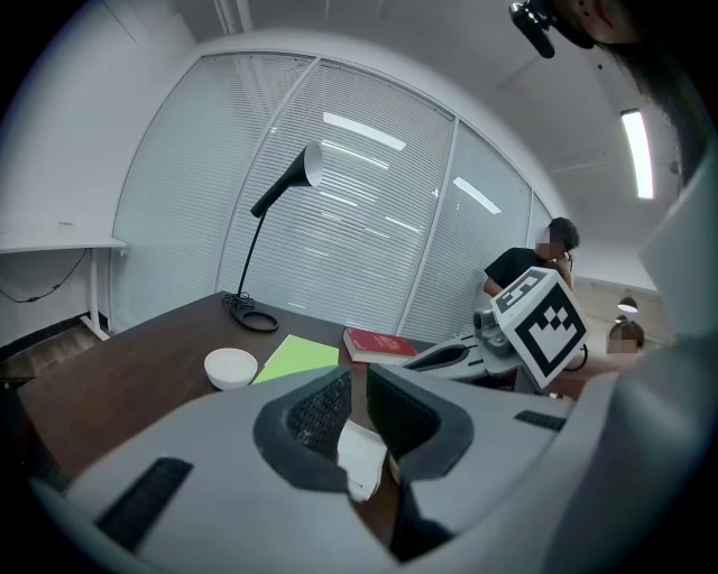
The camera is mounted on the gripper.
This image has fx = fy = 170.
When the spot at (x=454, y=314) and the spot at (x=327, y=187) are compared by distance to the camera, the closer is the spot at (x=327, y=187).
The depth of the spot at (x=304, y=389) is three inches.
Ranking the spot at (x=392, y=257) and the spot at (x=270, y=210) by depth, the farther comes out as the spot at (x=392, y=257).
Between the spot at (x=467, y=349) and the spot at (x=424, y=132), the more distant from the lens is the spot at (x=424, y=132).
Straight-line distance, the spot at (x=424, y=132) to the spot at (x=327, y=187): thirty inches.
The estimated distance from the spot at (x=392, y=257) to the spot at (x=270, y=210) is twenty-seven inches.
